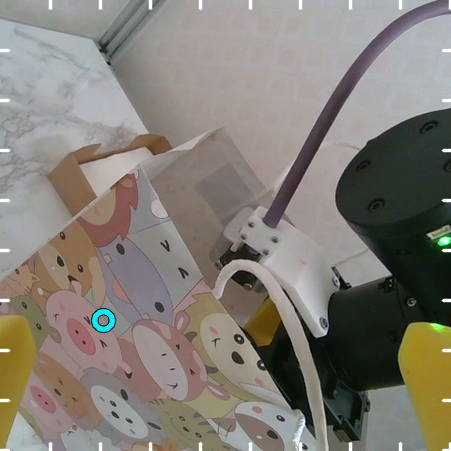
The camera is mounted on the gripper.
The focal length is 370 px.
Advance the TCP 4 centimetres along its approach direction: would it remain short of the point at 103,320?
yes
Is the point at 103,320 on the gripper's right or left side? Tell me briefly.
To grasp the point at 103,320, the jaws have to slide left.
